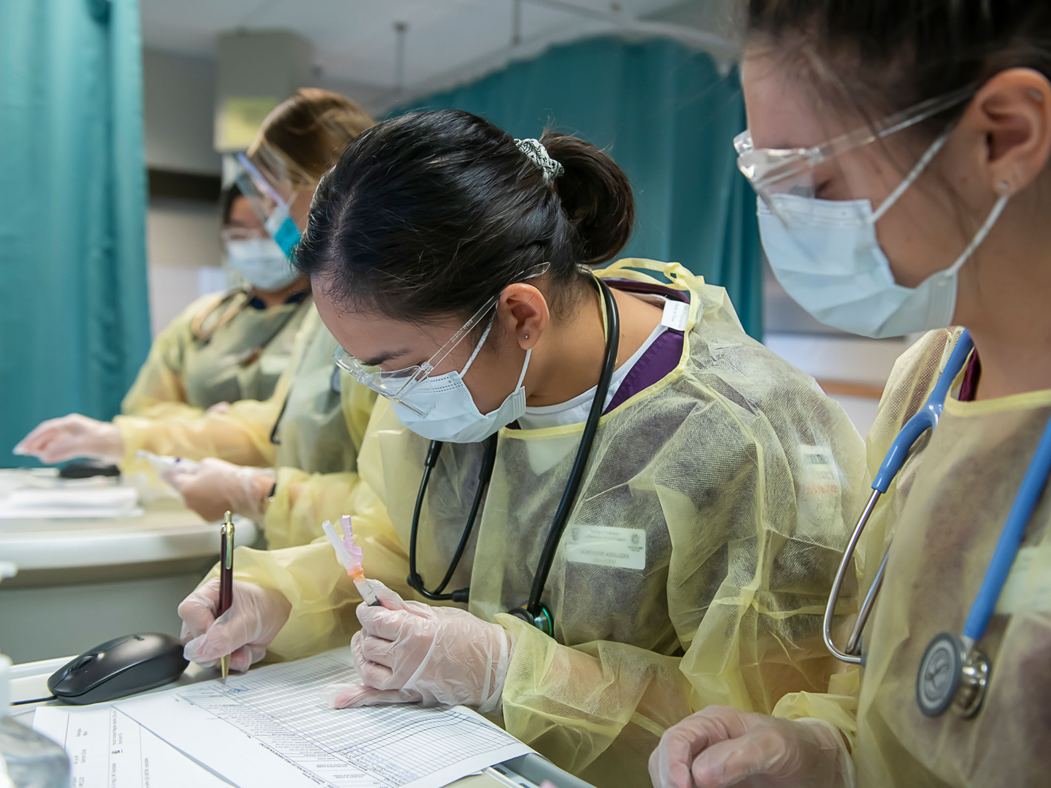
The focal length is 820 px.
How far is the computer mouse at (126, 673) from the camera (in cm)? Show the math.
Edges: (47, 686), (183, 647)
Real span ~ 13.7 cm
Span in the image = sqrt((183 - 47)**2 + (686 - 647)**2) = 141 px
Depth = focal length * real span / span in the image = 820 * 13.7 / 141 = 79.7 cm
